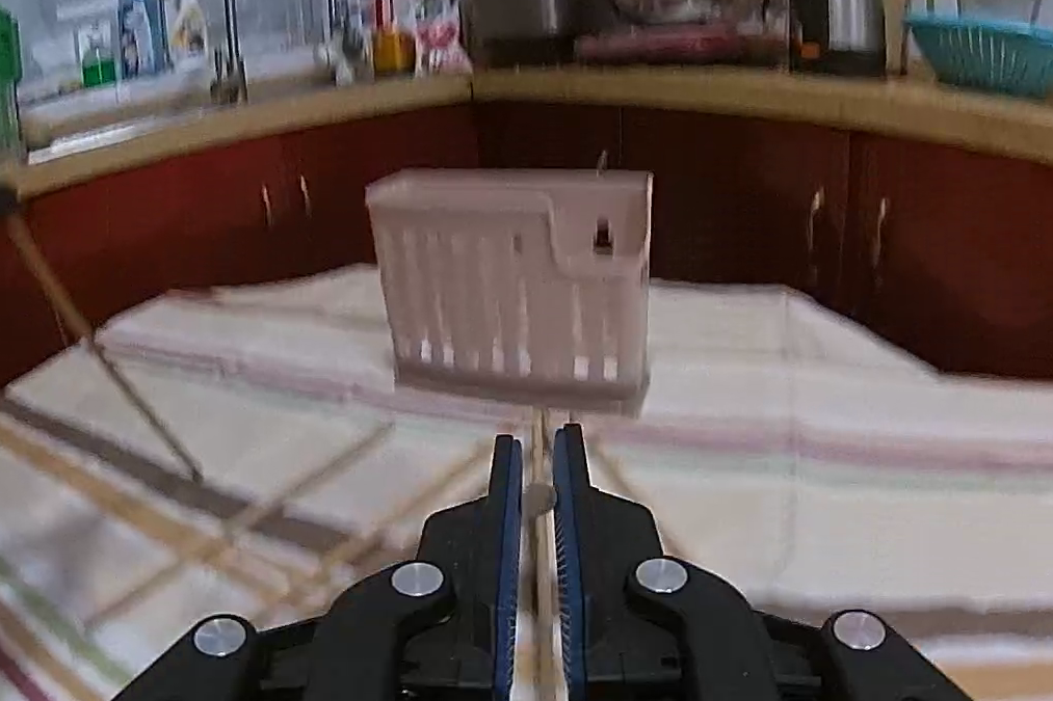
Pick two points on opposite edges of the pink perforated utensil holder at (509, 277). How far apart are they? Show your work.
Actual span: about 15.6 cm
Opposite edges: (507, 397), (509, 172)
Span in the image = sqrt((509 - 507)^2 + (397 - 172)^2) = 225 px
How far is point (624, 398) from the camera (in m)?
0.418
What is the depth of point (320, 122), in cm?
95.7
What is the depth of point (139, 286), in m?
0.824
